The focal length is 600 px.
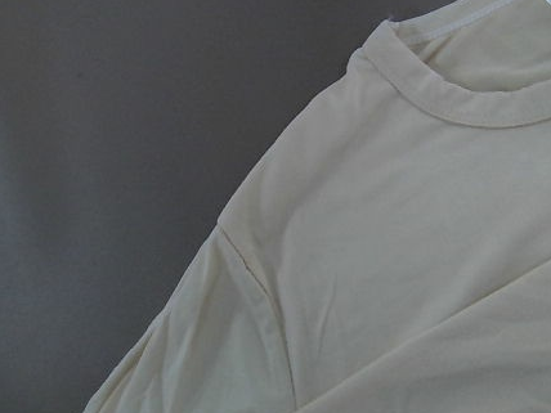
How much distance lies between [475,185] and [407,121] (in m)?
0.049

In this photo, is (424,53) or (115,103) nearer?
(424,53)

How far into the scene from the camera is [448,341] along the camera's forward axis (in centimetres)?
26.0

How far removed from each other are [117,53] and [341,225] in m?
0.205

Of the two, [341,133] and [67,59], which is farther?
[67,59]

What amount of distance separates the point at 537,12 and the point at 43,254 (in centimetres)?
31.3

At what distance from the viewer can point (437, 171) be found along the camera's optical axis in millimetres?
286

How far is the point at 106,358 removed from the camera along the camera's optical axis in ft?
1.098

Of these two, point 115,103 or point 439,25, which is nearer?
point 439,25

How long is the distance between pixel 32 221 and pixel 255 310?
6.88 inches

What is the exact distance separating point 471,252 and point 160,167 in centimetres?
18.7

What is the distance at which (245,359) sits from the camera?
29.7 centimetres

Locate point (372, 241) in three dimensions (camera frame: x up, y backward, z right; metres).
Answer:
(-0.017, -0.289, 0.047)

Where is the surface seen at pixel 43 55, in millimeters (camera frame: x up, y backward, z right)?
(107, -431, -166)

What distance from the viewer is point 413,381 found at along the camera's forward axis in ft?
0.856

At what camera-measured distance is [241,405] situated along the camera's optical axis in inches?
11.45

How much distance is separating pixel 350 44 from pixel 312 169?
0.243 feet

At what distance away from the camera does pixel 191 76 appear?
36.9 cm

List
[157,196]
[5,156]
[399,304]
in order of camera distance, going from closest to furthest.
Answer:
1. [399,304]
2. [157,196]
3. [5,156]

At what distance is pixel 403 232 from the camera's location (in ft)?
0.933

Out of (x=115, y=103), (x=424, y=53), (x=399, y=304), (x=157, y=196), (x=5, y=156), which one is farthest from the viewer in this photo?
(x=5, y=156)

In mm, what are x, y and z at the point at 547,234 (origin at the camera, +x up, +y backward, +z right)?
(-12, -258, 119)

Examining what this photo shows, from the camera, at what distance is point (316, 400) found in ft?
0.906
